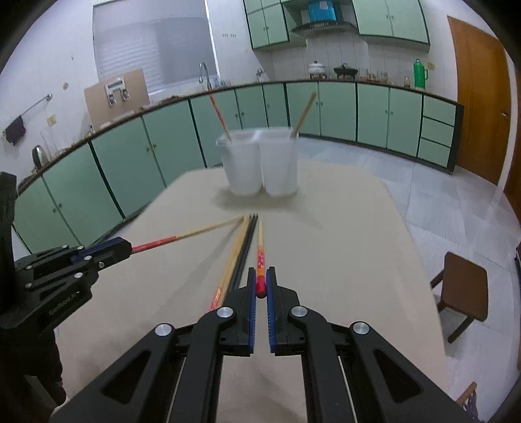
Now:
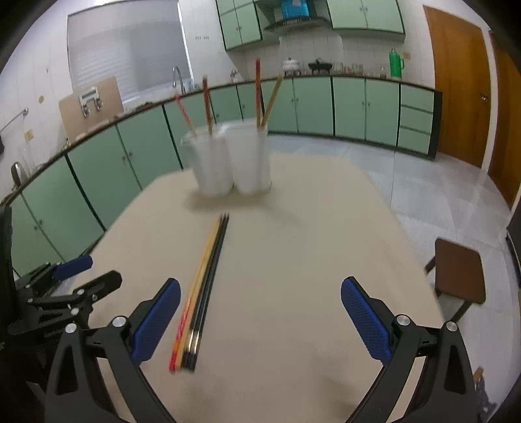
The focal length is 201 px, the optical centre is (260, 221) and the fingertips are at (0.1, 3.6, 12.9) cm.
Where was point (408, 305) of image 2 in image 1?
[413, 316]
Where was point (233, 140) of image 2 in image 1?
[266, 146]
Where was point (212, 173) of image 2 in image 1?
[244, 175]
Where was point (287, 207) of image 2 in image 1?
[312, 212]
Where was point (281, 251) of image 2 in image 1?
[305, 251]
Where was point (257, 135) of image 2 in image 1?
[288, 143]
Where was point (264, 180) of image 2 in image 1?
[292, 184]
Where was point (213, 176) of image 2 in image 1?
[244, 177]
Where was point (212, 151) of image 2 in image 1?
[245, 154]
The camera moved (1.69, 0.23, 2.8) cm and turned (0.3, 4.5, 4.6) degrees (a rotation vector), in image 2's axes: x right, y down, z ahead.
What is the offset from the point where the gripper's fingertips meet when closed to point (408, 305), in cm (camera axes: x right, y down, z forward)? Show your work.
Match in image 1: (413, 316)
Lens distortion: too large to triangulate
Depth by eye: about 14.7 cm
Right of the camera: about 14.9 cm
Down from the camera: about 8.4 cm
From the fingertips = (right, down, depth) - fingertips = (14.9, 8.4, 14.7) - (0.1, 3.6, 12.9) = (14.8, 4.8, 1.8) cm
Between the fingers? no
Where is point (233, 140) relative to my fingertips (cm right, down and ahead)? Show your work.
Match in image 1: (266, 146)
Lens distortion: too large to triangulate
Depth by eye: about 28.9 cm
Right of the camera: about -4.1 cm
Down from the camera: about -12.5 cm
From the fingertips = (right, down, depth) - fingertips = (-4.1, -12.5, 28.9) - (0.1, 3.6, 12.9) = (-4.2, -16.1, 16.0) cm
Between the fingers? no
